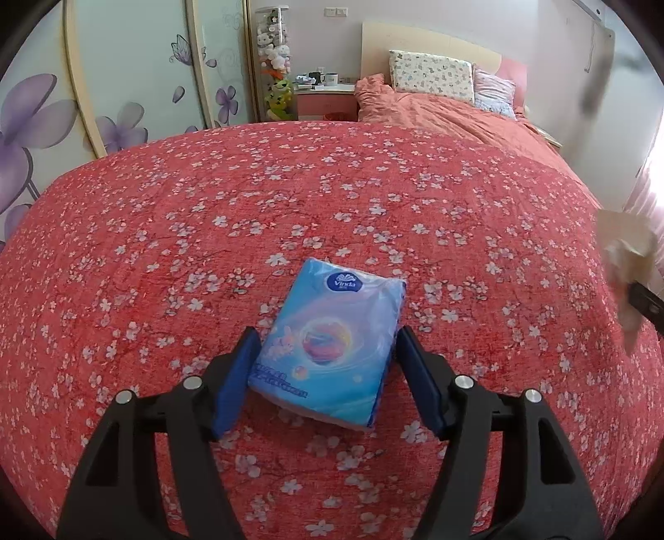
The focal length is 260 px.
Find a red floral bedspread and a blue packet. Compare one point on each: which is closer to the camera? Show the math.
Red floral bedspread: pixel (141, 265), depth ≈ 15.2 cm
Blue packet: pixel (321, 364), depth ≈ 9.5 cm
Compare the depths: 9.5 < 15.2
Closer to the camera: blue packet
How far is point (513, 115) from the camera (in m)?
1.342
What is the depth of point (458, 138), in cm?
29.8
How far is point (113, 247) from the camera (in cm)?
16.4
